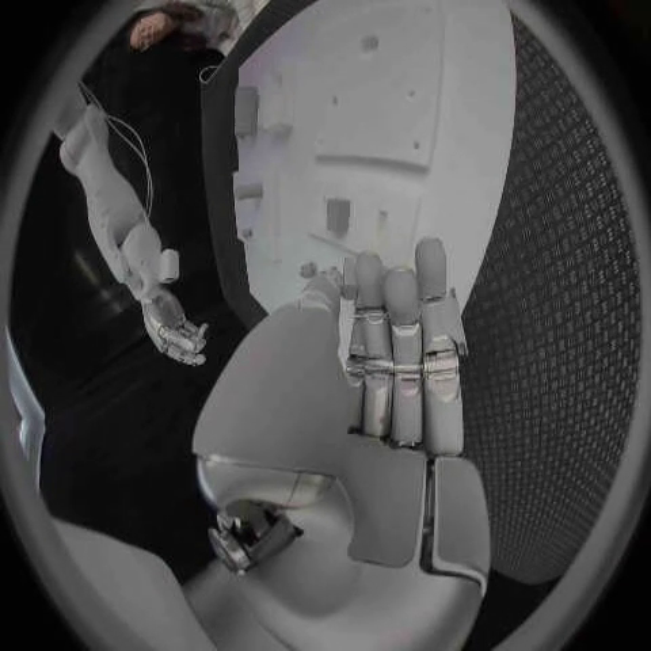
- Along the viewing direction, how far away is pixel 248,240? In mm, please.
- 285mm.
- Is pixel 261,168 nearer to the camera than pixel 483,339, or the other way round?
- Pixel 483,339.
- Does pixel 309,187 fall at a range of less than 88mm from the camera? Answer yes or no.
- No.
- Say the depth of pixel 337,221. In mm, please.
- 140mm.
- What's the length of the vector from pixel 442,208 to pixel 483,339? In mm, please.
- 85mm.
